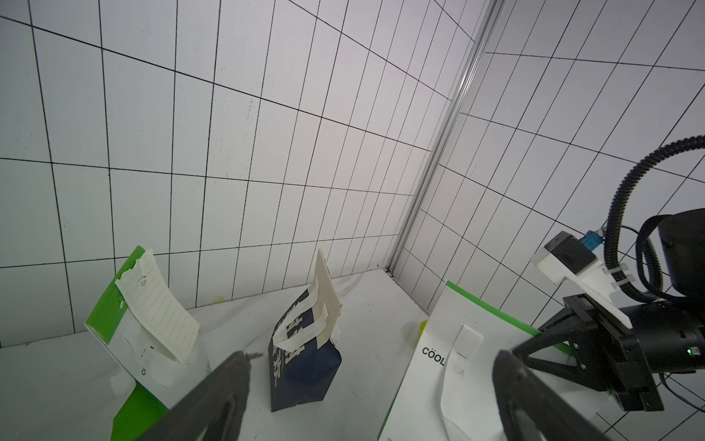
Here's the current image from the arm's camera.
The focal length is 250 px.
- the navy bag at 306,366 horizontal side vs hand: left
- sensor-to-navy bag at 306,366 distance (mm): 413
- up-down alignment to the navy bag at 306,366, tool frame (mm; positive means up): -301
